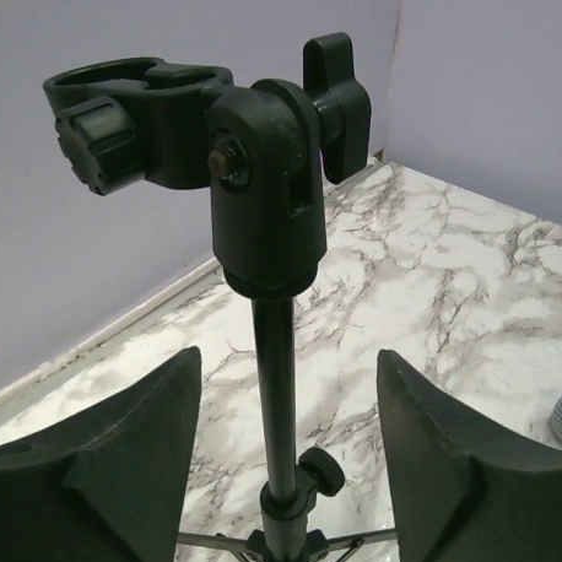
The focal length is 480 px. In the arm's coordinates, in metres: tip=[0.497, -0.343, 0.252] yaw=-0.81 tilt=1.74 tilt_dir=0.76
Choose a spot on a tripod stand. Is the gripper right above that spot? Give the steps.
Tripod stand: at (273, 357)
Going straight down, the gripper lands at: (289, 361)
Error right in the image ≈ -0.003 m
Error up in the image ≈ -0.018 m
Image right, in the arm's axes = (cos(yaw), sin(yaw)) = (cos(-0.81), sin(-0.81)) = (0.689, -0.724)
Image up, in the arm's axes = (-sin(yaw), cos(yaw)) = (0.724, 0.689)
Move = error right × image right + error up × image up = -0.003 × (0.689, -0.724) + (-0.018) × (0.724, 0.689) = (-0.015, -0.010) m
Target = tip + move = (0.497, -0.343) + (-0.015, -0.010) = (0.482, -0.353) m
Distance to move = √((-0.015)² + (-0.010)²) = 0.018 m
Lined up (within 0.02 m)? 0.018 < 0.02, so yes
